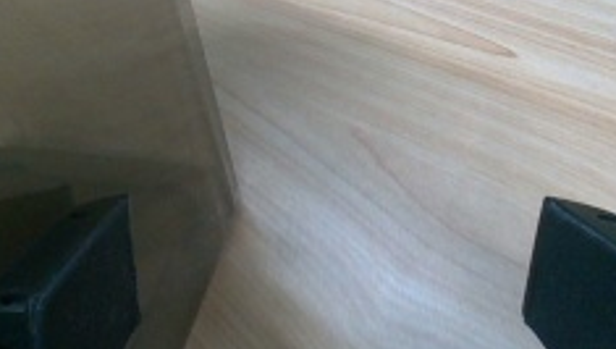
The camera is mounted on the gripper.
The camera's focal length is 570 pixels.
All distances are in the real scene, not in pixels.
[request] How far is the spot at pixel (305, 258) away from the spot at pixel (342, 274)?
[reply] 1.2 centimetres
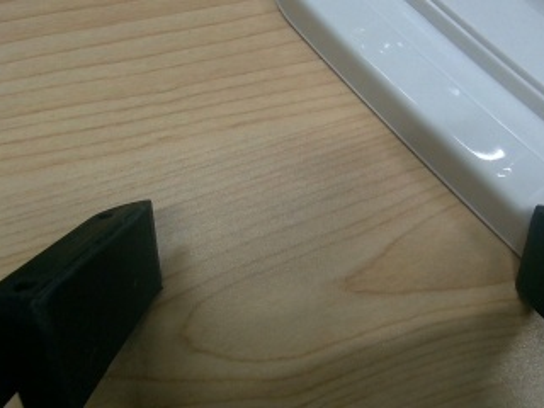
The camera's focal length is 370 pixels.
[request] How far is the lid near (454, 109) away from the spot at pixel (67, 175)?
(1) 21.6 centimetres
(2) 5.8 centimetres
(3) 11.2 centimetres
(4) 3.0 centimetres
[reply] 3
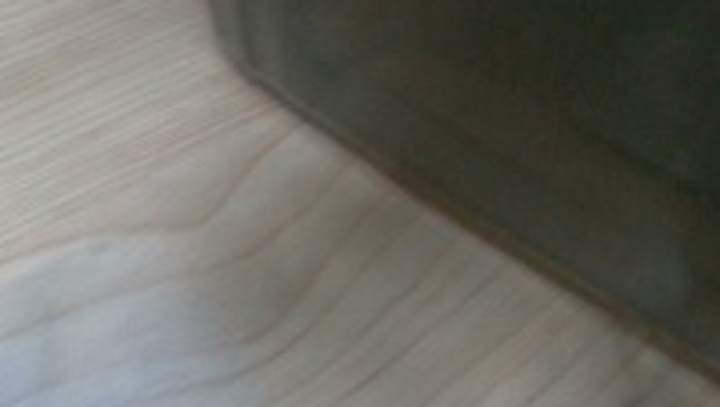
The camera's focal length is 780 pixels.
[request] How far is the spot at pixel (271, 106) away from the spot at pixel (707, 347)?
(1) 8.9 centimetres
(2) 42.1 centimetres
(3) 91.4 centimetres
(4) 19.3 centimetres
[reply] 1
